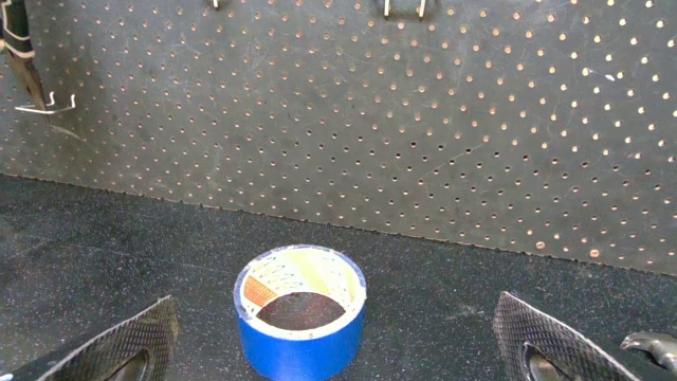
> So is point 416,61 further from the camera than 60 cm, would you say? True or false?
false
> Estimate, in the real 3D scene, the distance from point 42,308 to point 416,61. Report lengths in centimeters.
36.8 cm
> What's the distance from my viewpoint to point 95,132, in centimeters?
39.7 cm
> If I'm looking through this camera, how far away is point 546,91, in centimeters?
28.8 cm
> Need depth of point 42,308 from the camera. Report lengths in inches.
10.8 in
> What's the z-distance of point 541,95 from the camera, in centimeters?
29.0 cm
